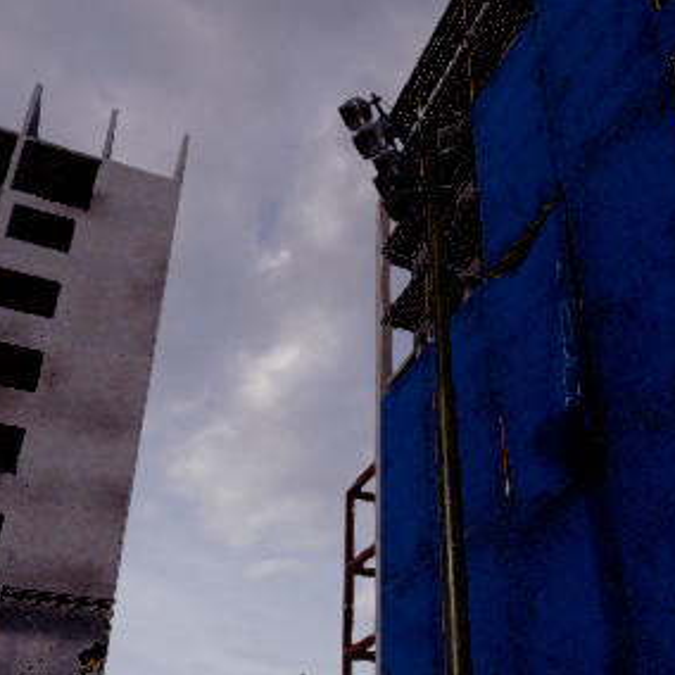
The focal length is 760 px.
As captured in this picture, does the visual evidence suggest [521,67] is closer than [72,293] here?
Yes

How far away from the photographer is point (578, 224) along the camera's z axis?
67.1 ft

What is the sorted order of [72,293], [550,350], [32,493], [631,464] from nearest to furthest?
[631,464] → [550,350] → [32,493] → [72,293]

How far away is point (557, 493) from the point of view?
1723 centimetres

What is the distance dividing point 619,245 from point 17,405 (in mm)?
25551

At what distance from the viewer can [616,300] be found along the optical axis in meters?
18.0

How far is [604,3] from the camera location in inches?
884

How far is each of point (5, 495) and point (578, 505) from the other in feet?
77.1

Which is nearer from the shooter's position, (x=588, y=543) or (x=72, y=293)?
(x=588, y=543)

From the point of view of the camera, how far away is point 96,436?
3352cm

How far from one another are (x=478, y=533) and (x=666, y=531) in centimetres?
714

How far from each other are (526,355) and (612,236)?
3.66m

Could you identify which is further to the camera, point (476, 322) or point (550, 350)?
point (476, 322)

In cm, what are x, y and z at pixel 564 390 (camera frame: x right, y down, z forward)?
(551, 141, 1819)

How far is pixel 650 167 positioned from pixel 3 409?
87.6 ft

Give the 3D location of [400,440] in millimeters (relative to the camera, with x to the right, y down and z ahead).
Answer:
(2390, 3988, 27677)

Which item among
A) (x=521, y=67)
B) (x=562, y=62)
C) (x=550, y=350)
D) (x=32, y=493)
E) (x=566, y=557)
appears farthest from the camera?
(x=32, y=493)

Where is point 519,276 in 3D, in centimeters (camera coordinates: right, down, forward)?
(524, -152, 2214)

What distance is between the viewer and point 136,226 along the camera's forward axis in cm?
4110

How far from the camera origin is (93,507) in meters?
31.6

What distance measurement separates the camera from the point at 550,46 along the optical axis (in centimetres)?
2488

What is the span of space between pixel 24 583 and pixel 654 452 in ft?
79.5

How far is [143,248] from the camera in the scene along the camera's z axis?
4051 cm
